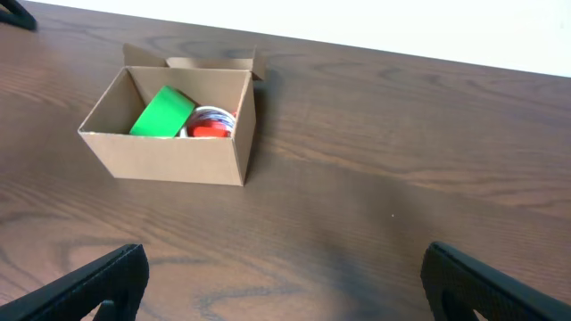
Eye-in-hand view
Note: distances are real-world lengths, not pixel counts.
Operator: Please compute the straight-line distance between point (84, 28) and point (206, 251). Round it.
Robot: About 0.69 m, straight-line.
Operator: Between point (21, 265) and point (84, 28), which is nearer the lens?
Robot: Point (21, 265) is closer to the camera.
Operator: Calculate the distance from point (345, 205) to point (21, 265). Round it.
Robot: Just about 0.40 m.
Operator: Could you estimate how much farther point (310, 288) is from the camera than point (464, 297)? Round it.
Robot: The gap is 0.25 m.
Operator: I need to know which is nearer the camera, point (206, 251) or point (351, 86).
Robot: Closer: point (206, 251)
Operator: how far between point (351, 86) and point (310, 288)
Round it.
Robot: Around 0.38 m.
Operator: Could you check if point (345, 205) is closer to the camera than 0.75 m? Answer yes or no.
Robot: Yes
